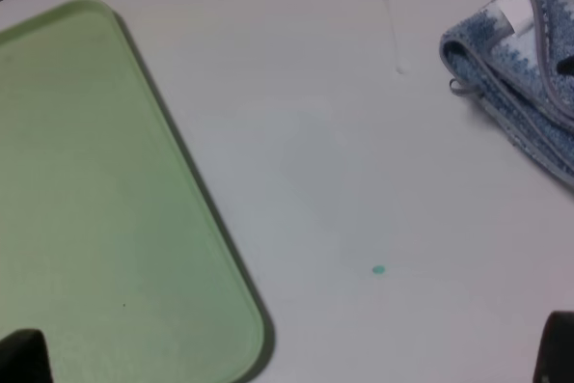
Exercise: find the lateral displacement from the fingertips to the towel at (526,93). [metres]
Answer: For the towel at (526,93): 0.176 metres right.
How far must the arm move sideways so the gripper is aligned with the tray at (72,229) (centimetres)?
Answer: Approximately 15.5 centimetres left.
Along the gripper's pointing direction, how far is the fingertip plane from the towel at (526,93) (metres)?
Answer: 0.310 metres forward.
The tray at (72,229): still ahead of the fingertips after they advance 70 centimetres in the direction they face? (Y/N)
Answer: N
